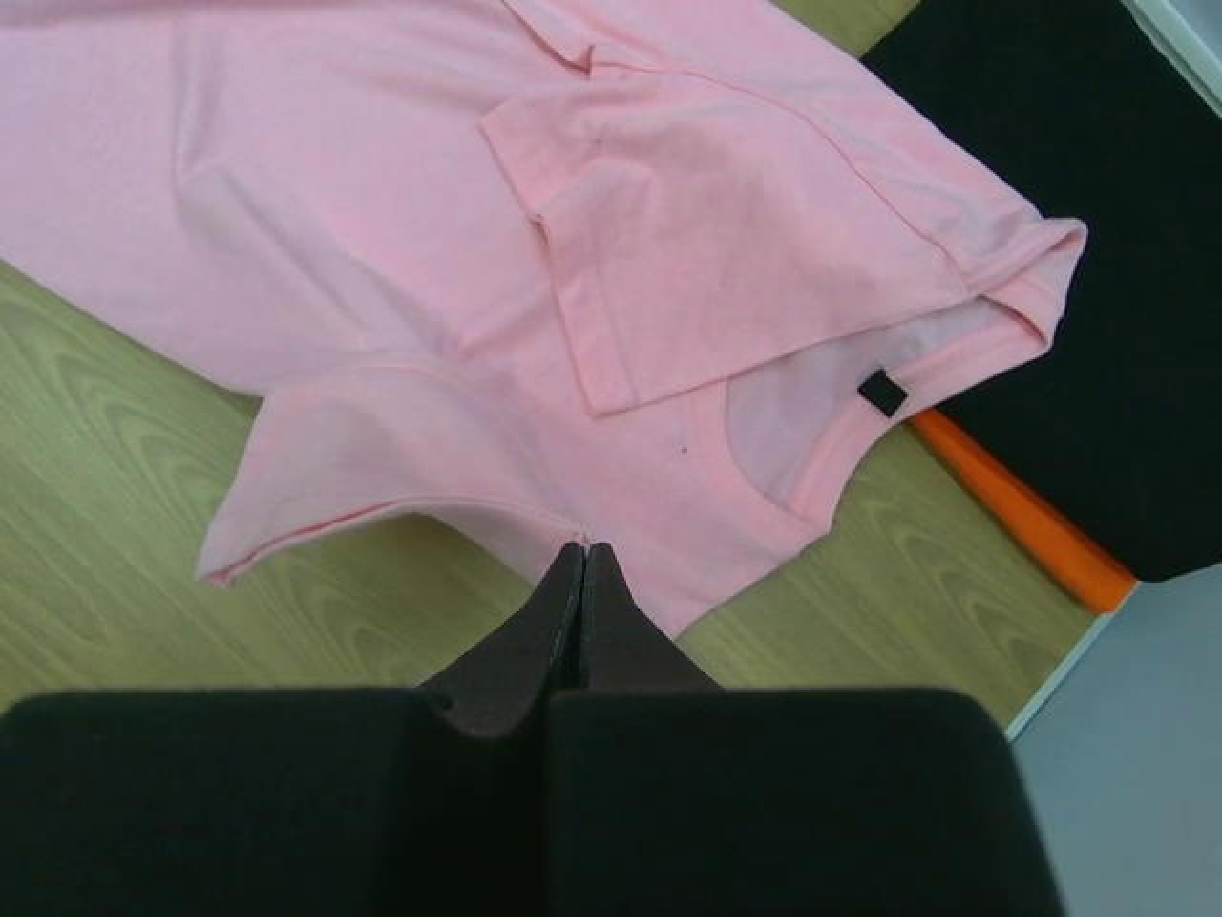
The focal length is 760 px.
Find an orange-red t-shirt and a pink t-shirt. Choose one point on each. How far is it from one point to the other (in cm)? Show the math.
Orange-red t-shirt: at (1007, 518), depth ≈ 37.8 cm
Pink t-shirt: at (384, 230), depth ≈ 34.6 cm
Difference across the image ≈ 33.2 cm
Depth difference = 37.8 - 34.6 = 3.2 cm
Straight-line distance = √(difference across the image² + depth difference²) = √(33.2² + 3.2²) = 33.4 cm
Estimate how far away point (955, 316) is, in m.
0.334
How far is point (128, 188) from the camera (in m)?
0.333
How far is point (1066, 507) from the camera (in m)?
0.359
